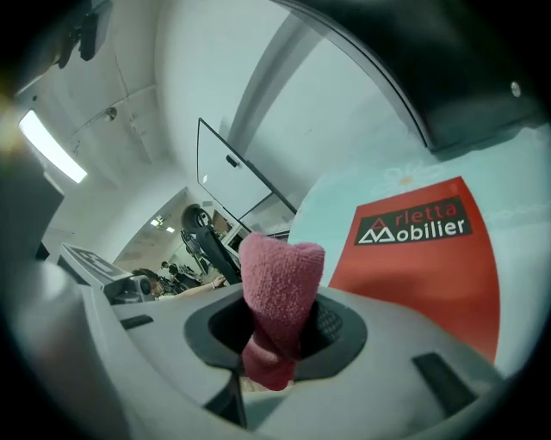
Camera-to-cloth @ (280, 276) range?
61 millimetres.
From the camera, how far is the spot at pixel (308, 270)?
62 millimetres.
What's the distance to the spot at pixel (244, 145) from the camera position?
1204 millimetres.
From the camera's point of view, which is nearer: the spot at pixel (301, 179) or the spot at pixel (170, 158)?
The spot at pixel (301, 179).
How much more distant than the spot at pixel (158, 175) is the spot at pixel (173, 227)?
1400 millimetres.
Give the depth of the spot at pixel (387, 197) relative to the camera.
204 millimetres.
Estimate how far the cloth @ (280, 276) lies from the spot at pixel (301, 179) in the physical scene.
1173 millimetres.
